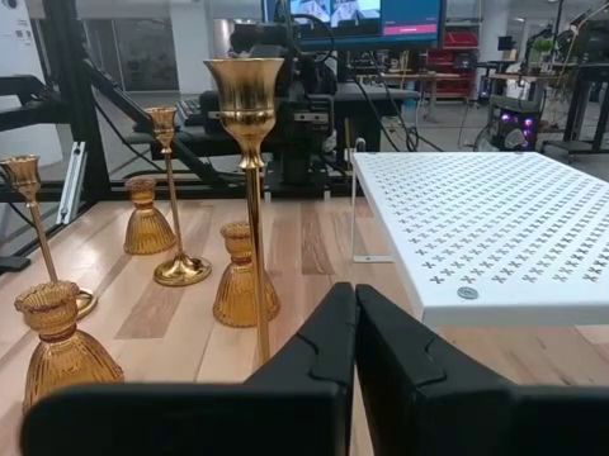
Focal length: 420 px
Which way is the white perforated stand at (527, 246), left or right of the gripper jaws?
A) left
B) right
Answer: B) right
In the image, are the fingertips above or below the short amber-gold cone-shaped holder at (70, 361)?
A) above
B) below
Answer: A) above
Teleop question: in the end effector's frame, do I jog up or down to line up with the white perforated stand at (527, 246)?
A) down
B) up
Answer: A) down
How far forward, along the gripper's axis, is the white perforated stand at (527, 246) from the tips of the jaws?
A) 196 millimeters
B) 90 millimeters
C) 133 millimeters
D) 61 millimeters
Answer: C) 133 millimeters
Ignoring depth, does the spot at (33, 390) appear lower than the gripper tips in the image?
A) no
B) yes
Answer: B) yes
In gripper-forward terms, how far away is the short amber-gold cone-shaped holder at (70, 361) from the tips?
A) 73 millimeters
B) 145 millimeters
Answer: B) 145 millimeters
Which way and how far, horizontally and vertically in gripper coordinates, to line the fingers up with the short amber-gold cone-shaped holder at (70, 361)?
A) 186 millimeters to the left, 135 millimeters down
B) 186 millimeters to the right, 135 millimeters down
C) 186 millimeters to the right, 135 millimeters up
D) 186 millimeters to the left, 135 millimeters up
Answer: A) 186 millimeters to the left, 135 millimeters down
